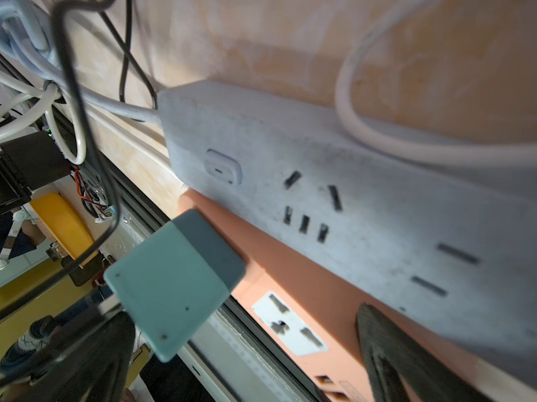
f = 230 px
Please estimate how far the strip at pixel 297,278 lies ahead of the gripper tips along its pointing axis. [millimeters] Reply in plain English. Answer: The along-axis distance from the fingertips to the strip at pixel 297,278 works out to 6 millimeters.
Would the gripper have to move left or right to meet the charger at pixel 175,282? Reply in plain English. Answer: The charger at pixel 175,282 lies to the gripper's left.
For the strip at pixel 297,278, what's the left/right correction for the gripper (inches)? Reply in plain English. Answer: For the fingers to line up with the strip at pixel 297,278, the hand should shift 0.8 inches to the right.
